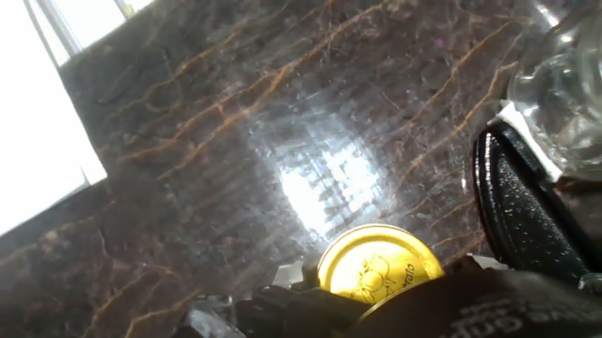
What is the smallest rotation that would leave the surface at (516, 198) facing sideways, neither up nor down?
81 degrees
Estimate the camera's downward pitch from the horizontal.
80 degrees
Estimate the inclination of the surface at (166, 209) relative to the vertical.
90 degrees
